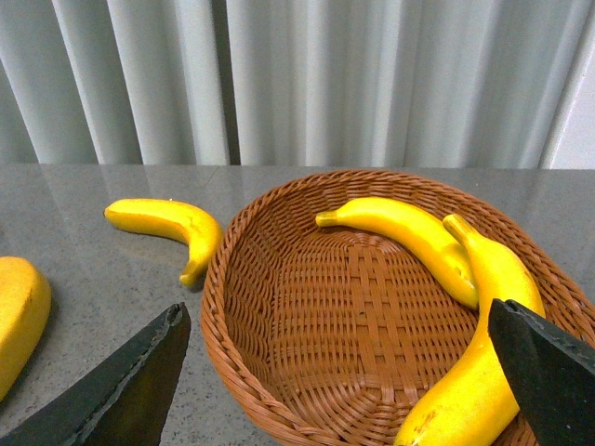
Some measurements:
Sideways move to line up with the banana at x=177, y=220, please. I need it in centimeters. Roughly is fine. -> That's 14 cm to the left.
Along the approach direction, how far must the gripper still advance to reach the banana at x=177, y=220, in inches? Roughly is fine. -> Estimated 11 in.
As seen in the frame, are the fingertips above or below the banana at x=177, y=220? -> The fingertips appear below the banana at x=177, y=220 in the frame.
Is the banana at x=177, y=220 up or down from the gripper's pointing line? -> You'd move down.
